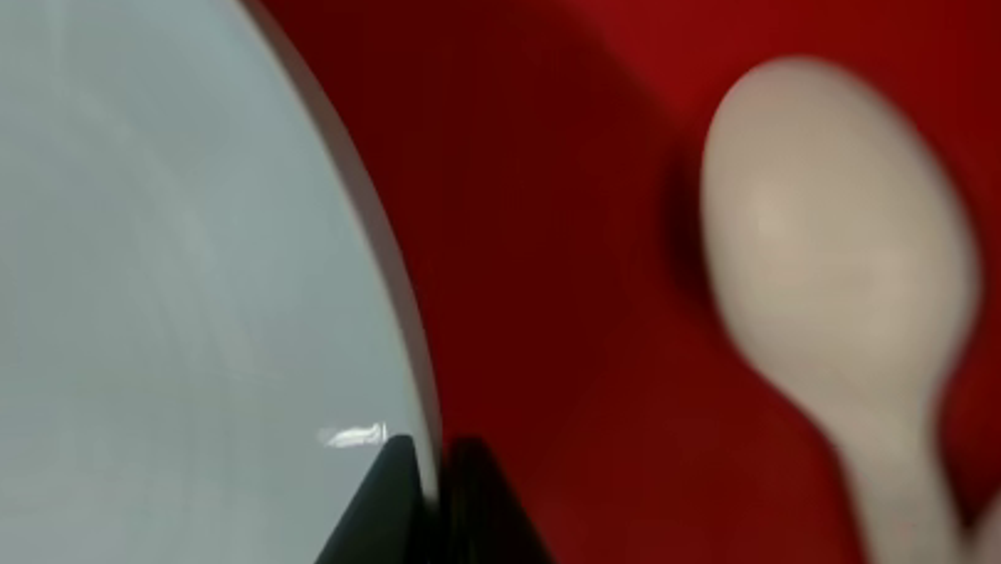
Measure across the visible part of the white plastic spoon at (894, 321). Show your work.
True span ≈ 2.9 cm
Edge pixels: (779, 384), (977, 277)
Span in pixels = sqrt((977 - 779)^2 + (384 - 277)^2) = 225 px
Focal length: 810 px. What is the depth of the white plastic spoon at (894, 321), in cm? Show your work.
Depth = focal length * true span / span in pixels = 810 * 2.9 / 225 = 10.4 cm
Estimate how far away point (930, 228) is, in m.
0.104
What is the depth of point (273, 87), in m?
0.121
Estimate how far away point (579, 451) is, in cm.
12.5
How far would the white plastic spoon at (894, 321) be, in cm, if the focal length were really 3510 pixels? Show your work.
Depth = focal length * true span / span in pixels = 3510 * 2.9 / 225 = 45.2 cm
